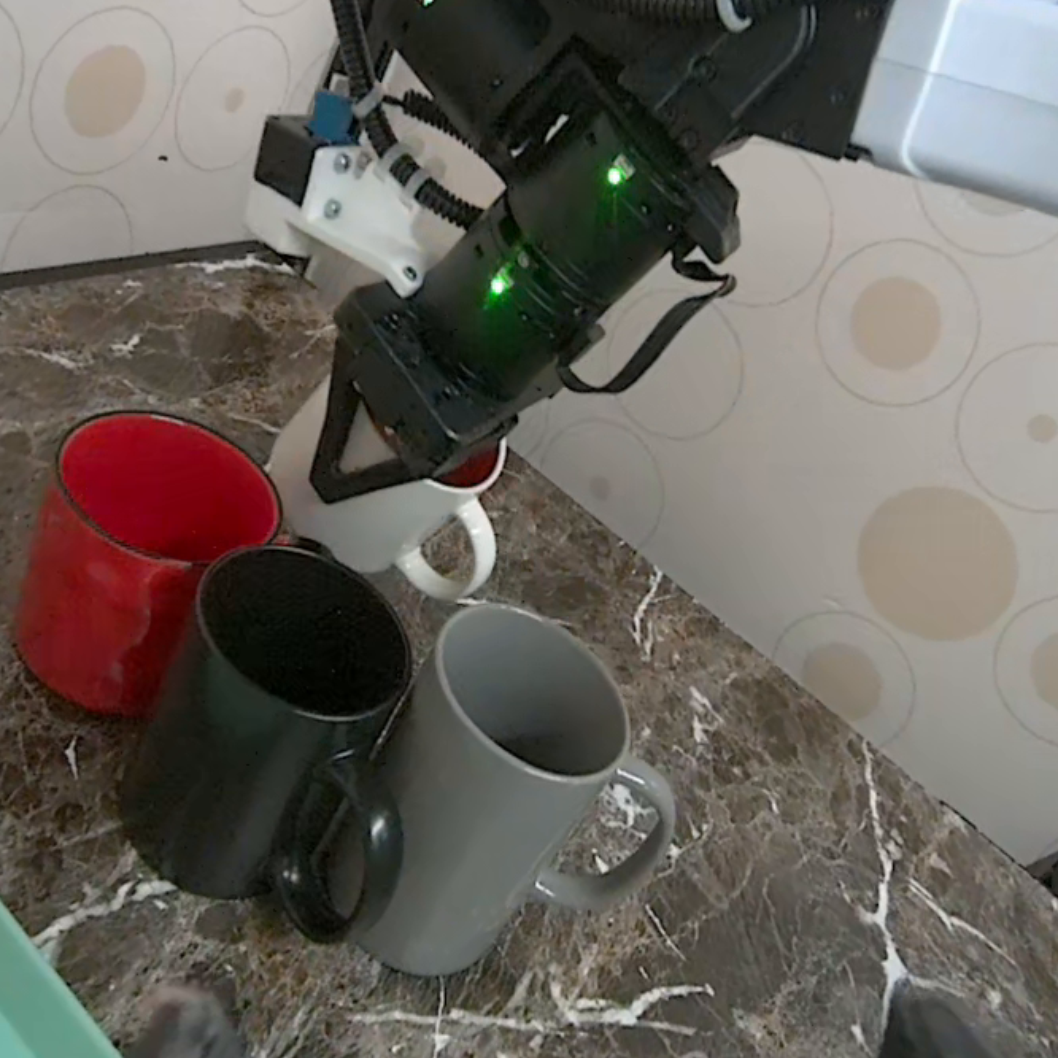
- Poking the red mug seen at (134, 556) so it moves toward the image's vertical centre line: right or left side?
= left
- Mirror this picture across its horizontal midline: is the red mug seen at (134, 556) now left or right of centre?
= left
